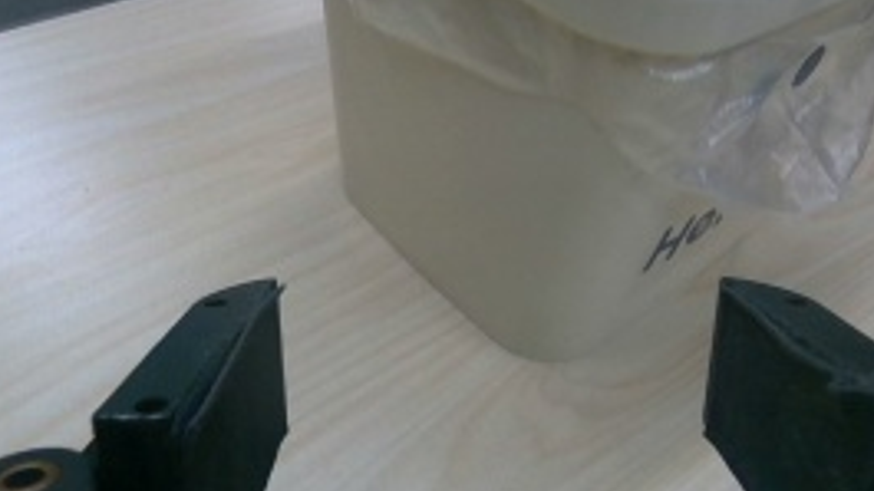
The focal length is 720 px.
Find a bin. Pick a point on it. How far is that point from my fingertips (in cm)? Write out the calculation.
Where the fingertips would meet: pixel (506, 328), depth ≈ 11.4 cm
Bin: pixel (598, 100), depth ≈ 17.0 cm
Forward = object depth - fingertip depth = 17.0 - 11.4 = 5.6 cm
Right of the fingertips ≈ 2.7 cm
Down from the fingertips ≈ -5.0 cm
Distance = √(forward² + right² + down²) = √(5.6² + 2.7² + (-5.0)²) = 8.0 cm
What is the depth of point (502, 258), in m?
0.238
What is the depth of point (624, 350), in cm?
27.0
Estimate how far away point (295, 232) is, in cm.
29.6
